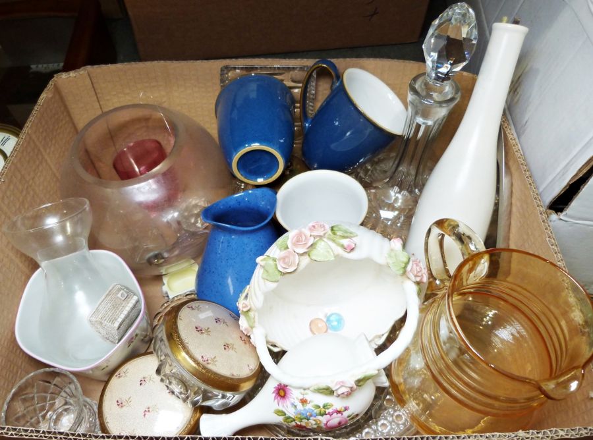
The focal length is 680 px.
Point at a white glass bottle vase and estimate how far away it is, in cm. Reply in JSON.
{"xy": [471, 151], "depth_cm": 64.1}
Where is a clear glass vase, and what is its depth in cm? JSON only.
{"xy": [64, 278], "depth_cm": 65.9}
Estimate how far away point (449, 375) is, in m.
0.540
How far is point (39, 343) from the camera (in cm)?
62.3
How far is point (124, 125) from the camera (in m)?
0.725
